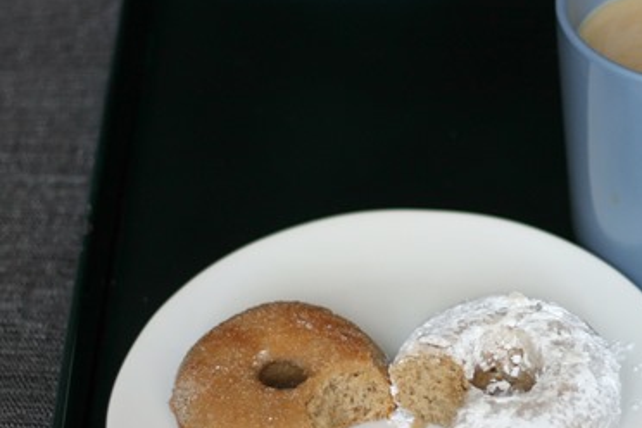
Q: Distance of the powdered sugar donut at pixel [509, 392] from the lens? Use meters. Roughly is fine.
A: 0.93
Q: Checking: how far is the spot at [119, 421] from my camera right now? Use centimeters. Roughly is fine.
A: 92
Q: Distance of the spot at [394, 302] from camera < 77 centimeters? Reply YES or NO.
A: NO
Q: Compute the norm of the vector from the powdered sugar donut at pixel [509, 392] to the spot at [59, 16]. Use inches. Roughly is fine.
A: 16
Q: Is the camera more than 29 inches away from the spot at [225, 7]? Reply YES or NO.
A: YES
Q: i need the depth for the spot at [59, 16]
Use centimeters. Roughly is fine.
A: 123
